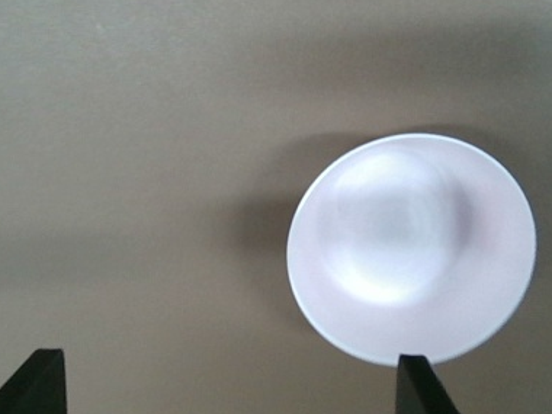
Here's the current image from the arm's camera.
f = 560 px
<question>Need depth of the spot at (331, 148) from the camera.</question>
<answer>Estimated at 12.0 in.</answer>
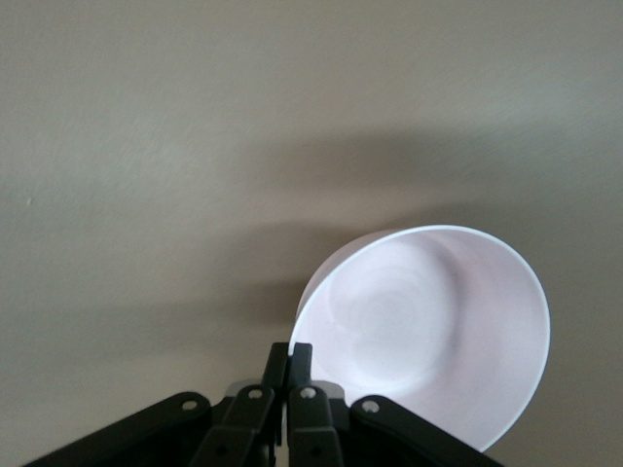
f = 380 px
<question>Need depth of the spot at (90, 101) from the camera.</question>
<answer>Estimated at 8.2 in.</answer>
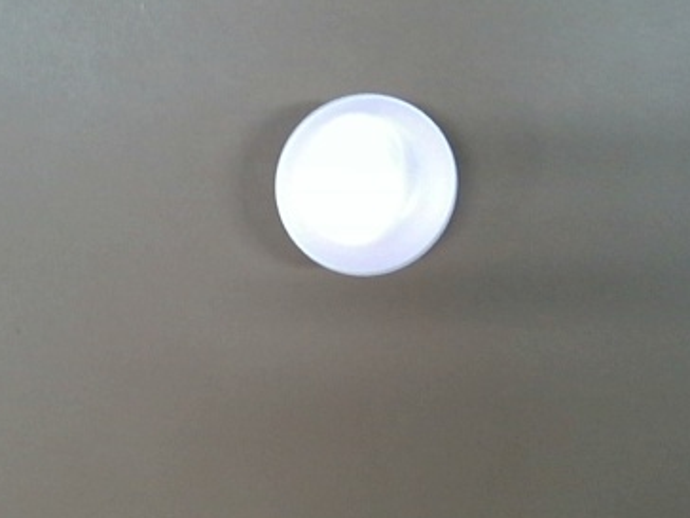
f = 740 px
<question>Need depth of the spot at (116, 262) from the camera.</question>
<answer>Estimated at 20.9 in.</answer>
